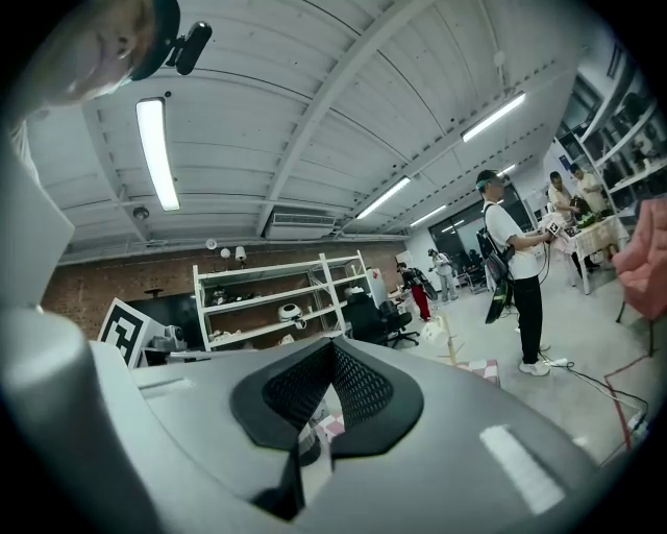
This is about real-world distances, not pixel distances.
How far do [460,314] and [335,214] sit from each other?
338.1cm

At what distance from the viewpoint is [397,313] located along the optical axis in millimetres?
2524

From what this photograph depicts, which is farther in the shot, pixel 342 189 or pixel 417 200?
pixel 417 200

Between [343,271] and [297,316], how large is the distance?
6.081 ft

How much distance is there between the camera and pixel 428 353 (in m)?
1.827

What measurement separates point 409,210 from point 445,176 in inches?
57.78

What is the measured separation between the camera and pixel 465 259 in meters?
4.506

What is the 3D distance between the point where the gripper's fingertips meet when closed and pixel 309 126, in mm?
1697

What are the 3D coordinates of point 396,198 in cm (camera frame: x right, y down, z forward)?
(147.0, -151.2, 349.1)

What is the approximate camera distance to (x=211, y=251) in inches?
91.38

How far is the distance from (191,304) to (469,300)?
555.1 cm

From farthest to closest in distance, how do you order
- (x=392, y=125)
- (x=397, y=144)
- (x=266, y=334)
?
1. (x=266, y=334)
2. (x=397, y=144)
3. (x=392, y=125)

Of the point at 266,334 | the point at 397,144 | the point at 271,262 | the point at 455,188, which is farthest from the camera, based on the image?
the point at 455,188

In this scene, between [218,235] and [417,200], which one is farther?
[417,200]

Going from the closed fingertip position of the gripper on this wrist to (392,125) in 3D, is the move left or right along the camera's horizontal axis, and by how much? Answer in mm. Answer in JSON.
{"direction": "right", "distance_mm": 722}

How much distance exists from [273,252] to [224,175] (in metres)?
1.670

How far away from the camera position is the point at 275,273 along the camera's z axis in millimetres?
2552

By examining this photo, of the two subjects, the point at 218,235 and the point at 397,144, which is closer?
the point at 397,144

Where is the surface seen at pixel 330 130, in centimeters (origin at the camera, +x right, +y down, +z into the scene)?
(-4.9, -147.9, 148.1)

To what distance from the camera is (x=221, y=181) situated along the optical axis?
1.617 meters

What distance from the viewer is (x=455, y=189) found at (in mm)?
3441

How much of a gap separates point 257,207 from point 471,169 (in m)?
4.771

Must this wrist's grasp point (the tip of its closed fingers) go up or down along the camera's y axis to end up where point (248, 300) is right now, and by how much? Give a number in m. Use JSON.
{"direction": "down", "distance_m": 0.455}

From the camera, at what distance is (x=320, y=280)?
328.9 cm

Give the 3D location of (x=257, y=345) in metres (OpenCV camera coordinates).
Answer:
(-1.244, 1.354, 2.217)

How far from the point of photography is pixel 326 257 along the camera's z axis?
3.692 meters

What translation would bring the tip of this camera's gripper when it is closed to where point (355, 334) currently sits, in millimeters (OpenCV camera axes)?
(337, 1103, 2261)
